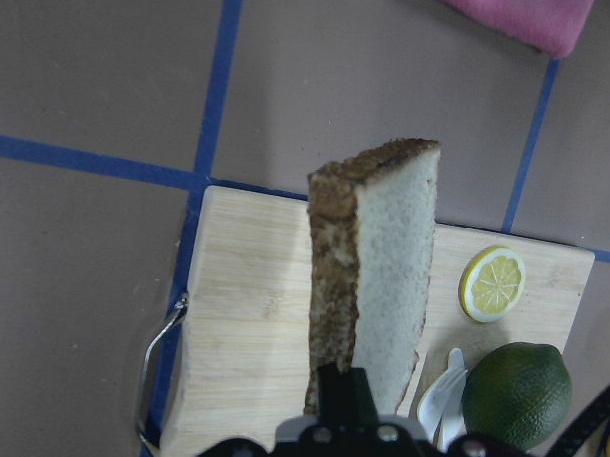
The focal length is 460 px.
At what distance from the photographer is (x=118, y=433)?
0.898 feet

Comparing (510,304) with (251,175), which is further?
(510,304)

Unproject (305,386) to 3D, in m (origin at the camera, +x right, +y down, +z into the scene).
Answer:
(0.000, 0.102, 0.300)

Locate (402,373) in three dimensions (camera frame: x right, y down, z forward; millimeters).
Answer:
(39, 57, 183)

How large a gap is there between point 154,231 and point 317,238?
14.0 cm

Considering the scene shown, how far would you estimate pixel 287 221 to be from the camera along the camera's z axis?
0.27 meters

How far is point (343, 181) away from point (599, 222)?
14.14 inches

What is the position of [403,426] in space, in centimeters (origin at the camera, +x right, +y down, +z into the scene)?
(2.5, 5.1, 11.8)

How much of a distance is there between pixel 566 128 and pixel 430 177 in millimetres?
256

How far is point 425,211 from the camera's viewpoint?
0.541 ft

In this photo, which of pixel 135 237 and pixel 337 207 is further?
pixel 135 237

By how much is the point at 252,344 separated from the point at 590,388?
36.6 cm

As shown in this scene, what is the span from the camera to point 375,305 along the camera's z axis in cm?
15.4

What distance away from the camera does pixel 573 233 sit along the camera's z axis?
38.9 cm

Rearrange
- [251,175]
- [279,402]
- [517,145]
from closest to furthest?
[251,175] < [279,402] < [517,145]

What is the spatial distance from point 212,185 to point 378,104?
0.376ft

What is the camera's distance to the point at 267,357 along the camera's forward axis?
0.935 ft

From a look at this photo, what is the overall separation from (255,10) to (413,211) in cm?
15.3

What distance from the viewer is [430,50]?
29.2cm

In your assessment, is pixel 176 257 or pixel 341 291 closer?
pixel 341 291

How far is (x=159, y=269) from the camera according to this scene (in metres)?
0.26

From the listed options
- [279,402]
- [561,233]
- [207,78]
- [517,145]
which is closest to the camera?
[207,78]

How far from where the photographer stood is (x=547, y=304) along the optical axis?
14.85 inches
